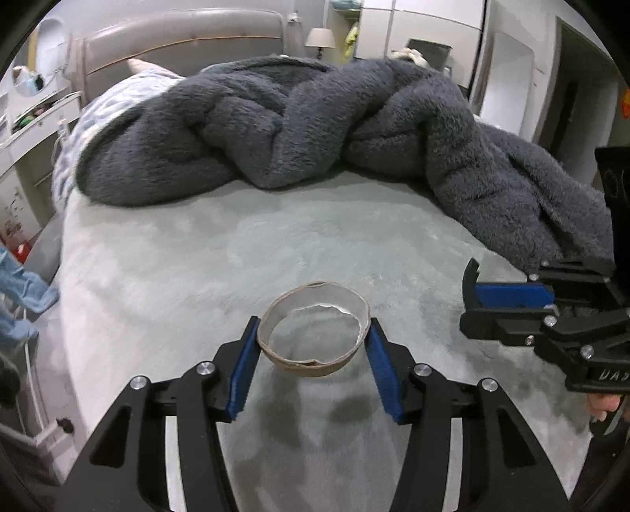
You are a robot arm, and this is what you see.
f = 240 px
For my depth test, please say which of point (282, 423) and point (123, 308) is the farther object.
Point (123, 308) is further.

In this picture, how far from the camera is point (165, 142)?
18.5 cm, roughly.

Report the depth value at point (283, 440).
About 10.2 cm from the camera.

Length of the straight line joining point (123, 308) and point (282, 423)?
Approximately 14.6 cm.

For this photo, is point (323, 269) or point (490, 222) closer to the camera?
Point (323, 269).

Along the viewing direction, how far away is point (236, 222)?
Depth: 21.8 cm.

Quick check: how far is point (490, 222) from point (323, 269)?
roughly 20.1 cm

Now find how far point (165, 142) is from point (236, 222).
Roughly 11.4 cm.

